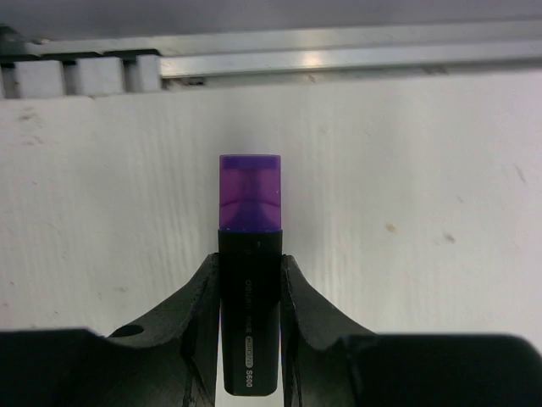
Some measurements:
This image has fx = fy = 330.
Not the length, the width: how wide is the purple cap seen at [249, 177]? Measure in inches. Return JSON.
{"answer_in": 1.0}
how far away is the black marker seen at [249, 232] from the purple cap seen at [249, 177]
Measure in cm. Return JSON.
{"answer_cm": 2.2}
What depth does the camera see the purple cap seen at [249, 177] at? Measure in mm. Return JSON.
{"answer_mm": 130}
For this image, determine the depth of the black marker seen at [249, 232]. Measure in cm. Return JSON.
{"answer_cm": 13.2}
